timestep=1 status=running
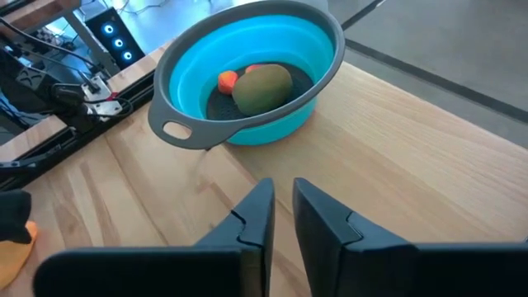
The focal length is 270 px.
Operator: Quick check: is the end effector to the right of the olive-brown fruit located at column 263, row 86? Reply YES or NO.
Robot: YES
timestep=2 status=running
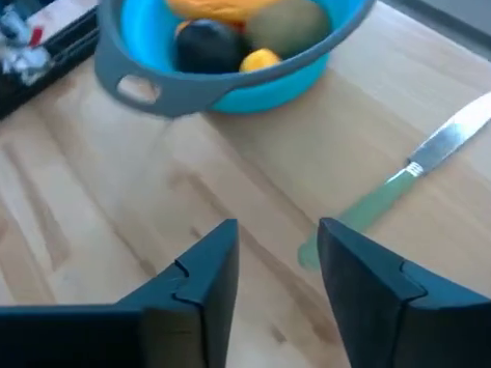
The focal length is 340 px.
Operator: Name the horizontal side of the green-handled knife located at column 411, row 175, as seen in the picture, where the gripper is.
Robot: Left
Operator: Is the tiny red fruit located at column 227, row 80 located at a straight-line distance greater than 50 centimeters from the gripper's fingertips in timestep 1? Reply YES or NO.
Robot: NO
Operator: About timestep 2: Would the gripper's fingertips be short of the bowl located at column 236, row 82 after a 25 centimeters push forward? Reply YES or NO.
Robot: NO
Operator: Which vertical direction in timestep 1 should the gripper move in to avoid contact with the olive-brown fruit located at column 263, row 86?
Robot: Down
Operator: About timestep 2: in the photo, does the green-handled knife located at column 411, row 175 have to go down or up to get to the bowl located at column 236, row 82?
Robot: Up
